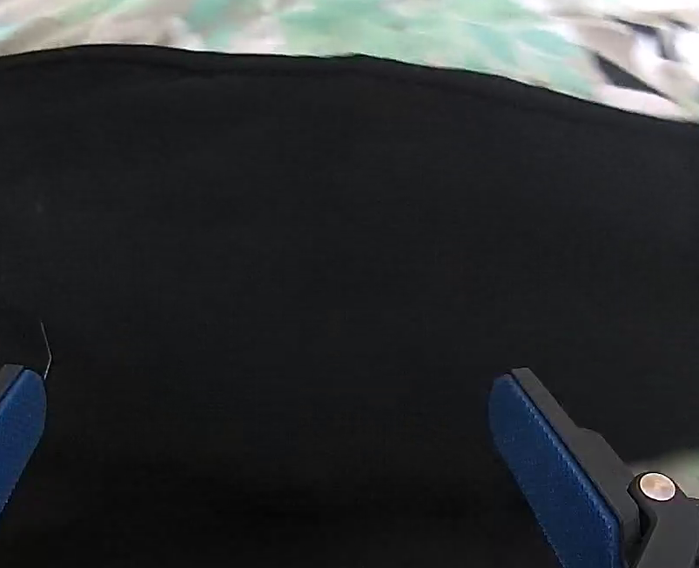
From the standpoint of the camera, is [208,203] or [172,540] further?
[208,203]

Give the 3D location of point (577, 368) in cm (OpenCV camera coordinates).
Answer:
(8.0, 3.1, 17.5)

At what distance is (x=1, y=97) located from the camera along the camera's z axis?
0.218 m

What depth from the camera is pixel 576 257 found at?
0.645ft

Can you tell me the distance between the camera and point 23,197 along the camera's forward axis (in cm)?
19.2

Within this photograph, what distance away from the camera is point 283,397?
6.13 inches

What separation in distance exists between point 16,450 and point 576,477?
0.101 m

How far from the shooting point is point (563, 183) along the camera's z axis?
0.699 feet

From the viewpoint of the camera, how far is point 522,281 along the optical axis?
0.190 metres

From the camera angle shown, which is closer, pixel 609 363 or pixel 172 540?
pixel 172 540

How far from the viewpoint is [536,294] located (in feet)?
0.614

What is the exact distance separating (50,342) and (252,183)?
0.316ft

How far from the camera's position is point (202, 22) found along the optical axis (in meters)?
0.264

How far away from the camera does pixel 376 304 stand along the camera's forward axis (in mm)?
179

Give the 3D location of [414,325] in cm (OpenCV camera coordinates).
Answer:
(2.2, 1.4, 17.6)

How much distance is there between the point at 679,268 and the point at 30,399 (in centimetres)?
23.1

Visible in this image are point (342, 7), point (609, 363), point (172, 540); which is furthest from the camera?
point (342, 7)

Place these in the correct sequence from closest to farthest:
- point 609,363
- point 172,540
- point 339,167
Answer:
point 172,540
point 609,363
point 339,167

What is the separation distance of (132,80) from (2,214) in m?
0.091

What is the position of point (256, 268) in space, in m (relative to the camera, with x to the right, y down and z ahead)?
(-0.031, -0.005, 0.179)

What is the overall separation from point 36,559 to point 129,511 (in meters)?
0.038

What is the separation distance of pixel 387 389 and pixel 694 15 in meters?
0.357
